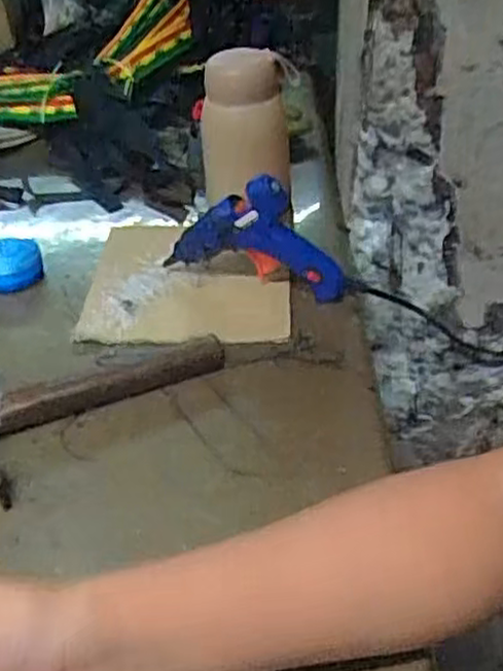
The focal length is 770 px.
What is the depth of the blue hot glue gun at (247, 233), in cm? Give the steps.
Edge pixels: (175, 242), (348, 282)
Real span ~ 13.1 cm
Span in pixels = sqrt((348 - 175)**2 + (282 - 242)**2) = 178 px
Depth = focal length * real span / span in pixels = 770 * 13.1 / 178 = 56.7 cm
